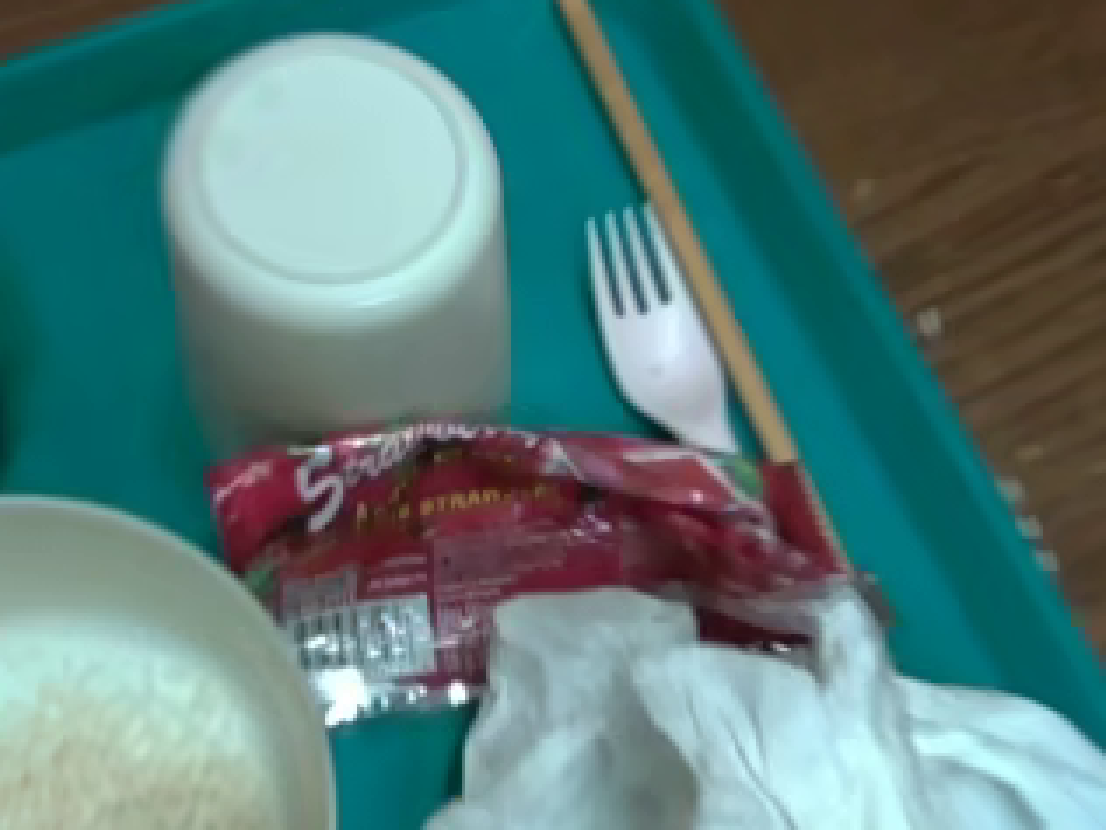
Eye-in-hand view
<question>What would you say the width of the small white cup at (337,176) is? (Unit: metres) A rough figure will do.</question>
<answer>0.06 m</answer>
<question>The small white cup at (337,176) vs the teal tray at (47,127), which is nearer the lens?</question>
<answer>The small white cup</answer>
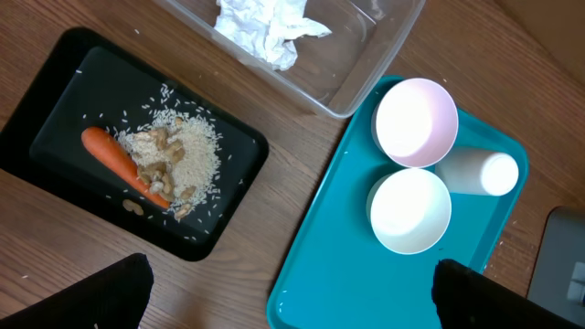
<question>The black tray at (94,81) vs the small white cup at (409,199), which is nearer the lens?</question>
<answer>The black tray</answer>
